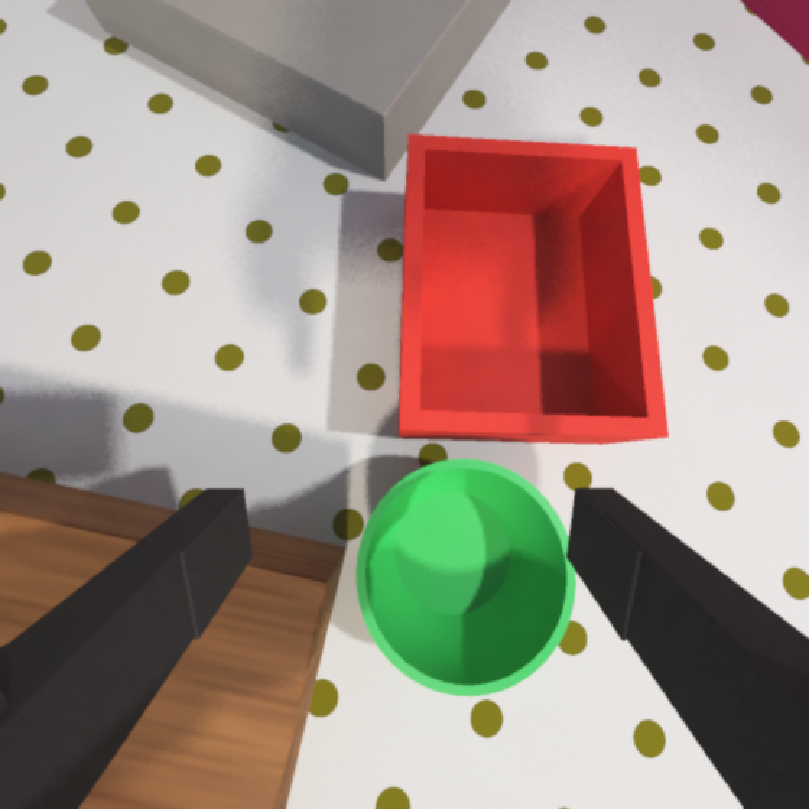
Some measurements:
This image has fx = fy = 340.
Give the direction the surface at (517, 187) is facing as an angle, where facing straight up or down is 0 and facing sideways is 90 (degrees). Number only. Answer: 90
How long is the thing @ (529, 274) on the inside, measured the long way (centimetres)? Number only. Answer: 11.5
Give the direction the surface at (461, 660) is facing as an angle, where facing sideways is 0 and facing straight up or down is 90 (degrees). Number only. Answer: 14
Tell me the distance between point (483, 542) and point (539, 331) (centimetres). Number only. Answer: 10.6
